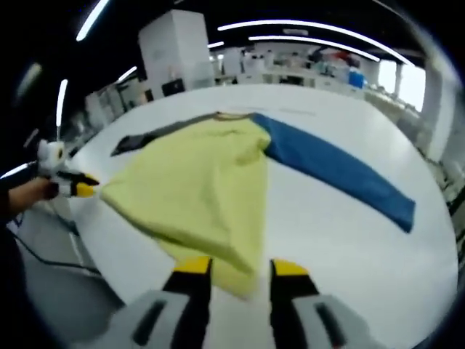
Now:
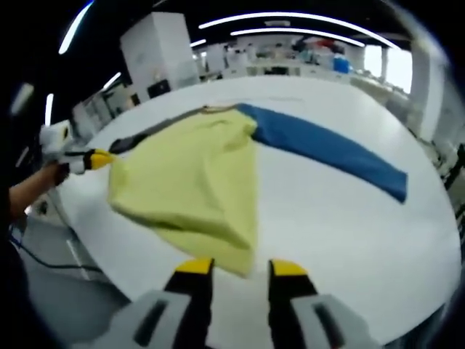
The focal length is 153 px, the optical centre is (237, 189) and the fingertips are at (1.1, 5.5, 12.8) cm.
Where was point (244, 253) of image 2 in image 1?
[247, 277]
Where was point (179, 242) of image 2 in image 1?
[180, 256]
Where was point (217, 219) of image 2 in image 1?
[221, 240]
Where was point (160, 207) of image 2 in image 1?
[164, 218]
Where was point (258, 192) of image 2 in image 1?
[265, 215]
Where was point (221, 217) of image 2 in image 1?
[225, 237]
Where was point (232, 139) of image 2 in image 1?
[244, 152]
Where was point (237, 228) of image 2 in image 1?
[242, 251]
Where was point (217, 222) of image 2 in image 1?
[221, 242]
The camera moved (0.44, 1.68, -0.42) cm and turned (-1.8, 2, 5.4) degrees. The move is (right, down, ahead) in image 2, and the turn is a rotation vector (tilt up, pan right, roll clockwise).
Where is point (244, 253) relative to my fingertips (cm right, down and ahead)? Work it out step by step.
In image 1: (247, 277)
Lens distortion: too large to triangulate
Depth ≈ 13.9 cm
Right of the camera ≈ 0.7 cm
Down from the camera ≈ 6.3 cm
From the fingertips = (right, down, depth) - fingertips = (0.7, 6.3, 13.9) - (1.1, 5.5, 12.8) = (-0.4, 0.8, 1.1) cm
Between the fingers? maybe
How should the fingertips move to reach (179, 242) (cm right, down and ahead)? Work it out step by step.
In image 1: (180, 256)
Lens distortion: too large to triangulate
Depth ≈ 15.9 cm
Right of the camera ≈ -6.6 cm
Down from the camera ≈ 6.1 cm
From the fingertips = (right, down, depth) - fingertips = (-6.6, 6.1, 15.9) - (1.1, 5.5, 12.8) = (-7.7, 0.6, 3.1) cm
Between the fingers? no
